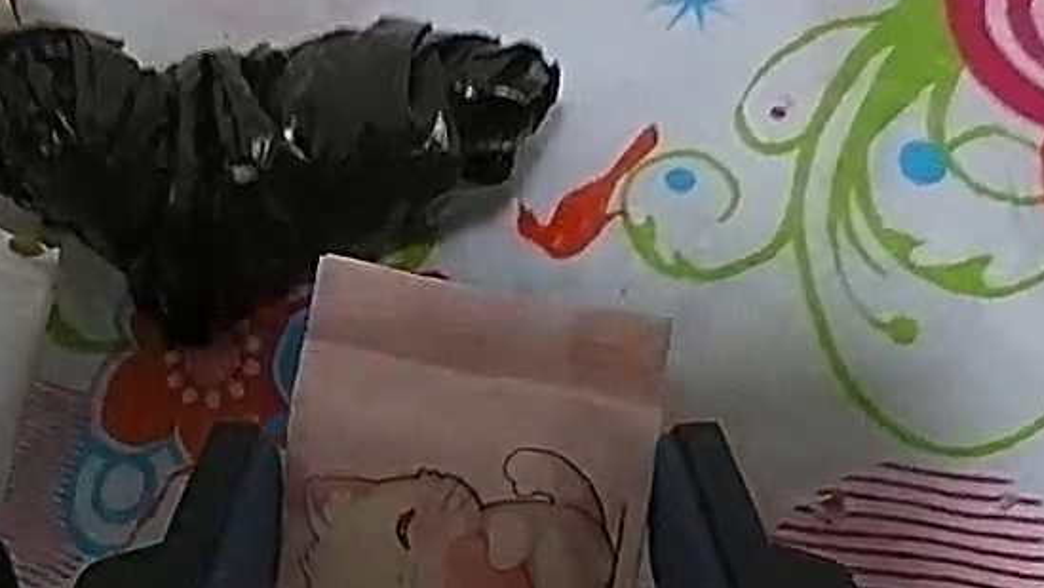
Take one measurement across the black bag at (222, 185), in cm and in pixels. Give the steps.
Actual span ≈ 4.5 cm
Endpoints: (221, 51), (225, 336)
Span in the image = √((225 − 221)² + (336 − 51)²) = 285 px
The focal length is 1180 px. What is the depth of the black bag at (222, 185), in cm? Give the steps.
Depth = focal length × actual span / span in the image = 1180 × 4.5 / 285 = 18.6 cm
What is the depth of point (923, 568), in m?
0.145
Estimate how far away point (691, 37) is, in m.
0.211
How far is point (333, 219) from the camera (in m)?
0.171
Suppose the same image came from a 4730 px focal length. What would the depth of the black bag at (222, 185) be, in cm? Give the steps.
Depth = focal length × actual span / span in the image = 4730 × 4.5 / 285 = 74.7 cm
